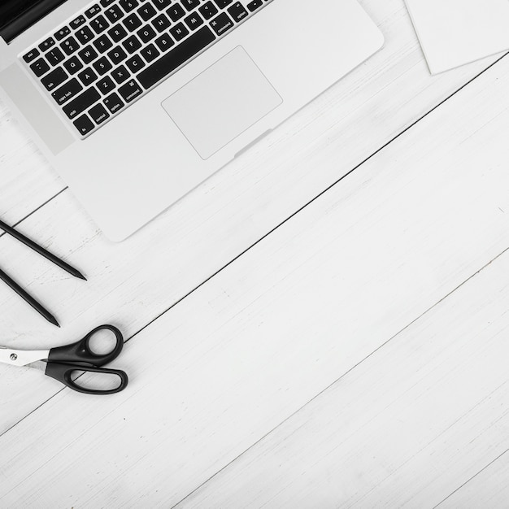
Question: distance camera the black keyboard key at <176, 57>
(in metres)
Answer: Roughly 0.855 metres from the viewpoint.

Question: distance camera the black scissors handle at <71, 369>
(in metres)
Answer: Roughly 0.866 metres from the viewpoint.

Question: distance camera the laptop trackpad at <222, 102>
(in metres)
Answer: Roughly 0.864 metres from the viewpoint.

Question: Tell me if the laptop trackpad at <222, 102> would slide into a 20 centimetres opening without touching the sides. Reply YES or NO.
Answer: YES

